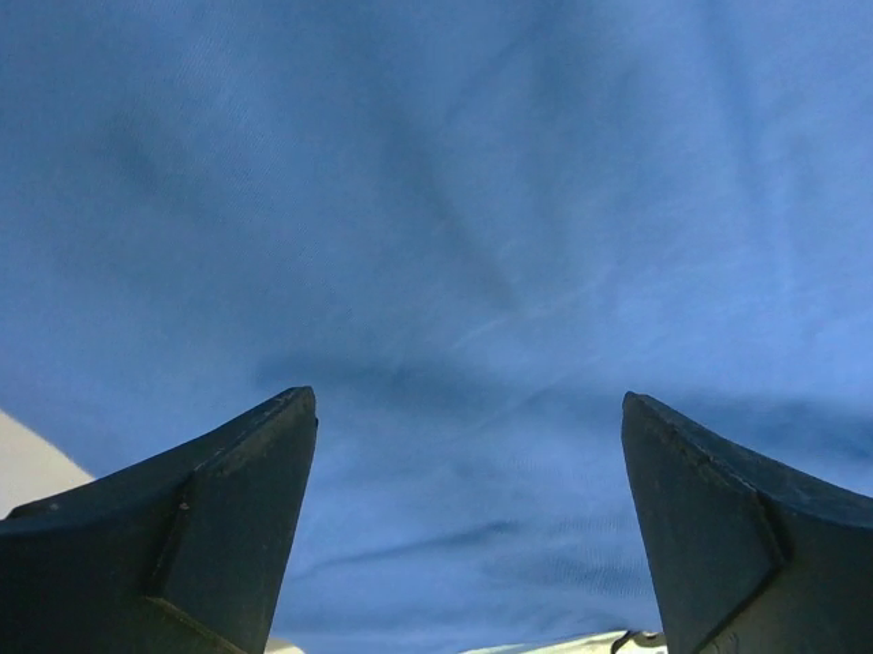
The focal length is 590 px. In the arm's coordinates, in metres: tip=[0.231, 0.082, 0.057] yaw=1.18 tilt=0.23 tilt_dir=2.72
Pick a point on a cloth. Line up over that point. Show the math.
Cloth: pixel (483, 214)
Spot straight below the gripper: (467, 304)
Offset right in the image: about 0.005 m
Offset up in the image: about 0.031 m
Image right, in the arm's axes = (cos(yaw), sin(yaw)) = (cos(1.18), sin(1.18)) = (0.381, 0.925)
Image up, in the arm's axes = (-sin(yaw), cos(yaw)) = (-0.925, 0.381)
Move = offset right * image right + offset up * image up = 0.005 * (0.381, 0.925) + 0.031 * (-0.925, 0.381) = (-0.027, 0.016) m
New position = tip + move = (0.231, 0.082) + (-0.027, 0.016) = (0.204, 0.098) m
Distance to move = sqrt((-0.027)^2 + 0.016^2) = 0.031 m
Lined up before moving (within 0.02 m)? 0.031 >= 0.02, so no
